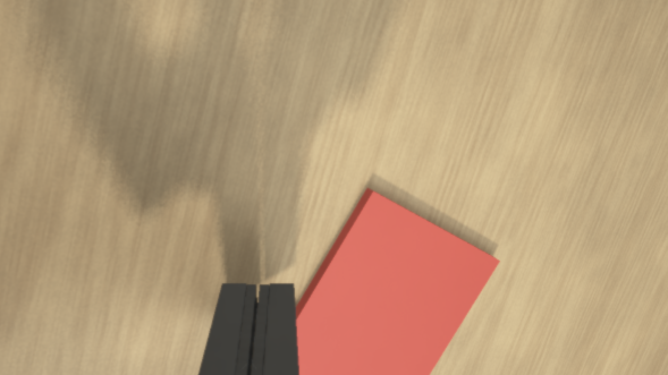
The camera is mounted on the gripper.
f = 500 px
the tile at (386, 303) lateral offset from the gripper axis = Right by 0.036 meters.
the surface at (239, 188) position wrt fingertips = Left by 0.005 meters; up by 0.027 meters; forward by 0.016 meters.
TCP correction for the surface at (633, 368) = Right by 0.162 meters; down by 0.101 meters.
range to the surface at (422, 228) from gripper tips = 0.055 meters.
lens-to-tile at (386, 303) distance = 0.154 meters.
